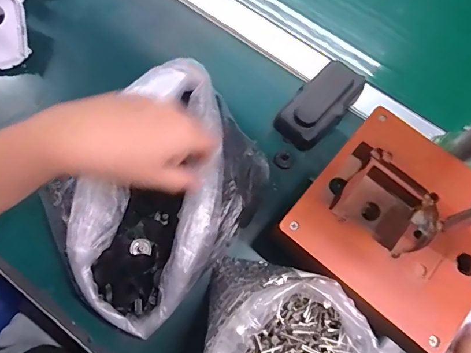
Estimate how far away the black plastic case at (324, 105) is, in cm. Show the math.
Edge pixels: (352, 69), (288, 141)
Physical size ≈ 10.3 cm
Size in the image = √((352 − 288)² + (141 − 69)²) = 96 px
Focal length ≈ 400 px
Distance from the camera = focal length × physical size / size in the image = 400 × 10.3 / 96 = 42.9 cm
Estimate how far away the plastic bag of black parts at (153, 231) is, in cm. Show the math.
Edge pixels: (226, 106), (79, 293)
Physical size ≈ 21.5 cm
Size in the image = √((226 − 79)² + (293 − 106)²) = 238 px
Distance from the camera = focal length × physical size / size in the image = 400 × 21.5 / 238 = 36.1 cm
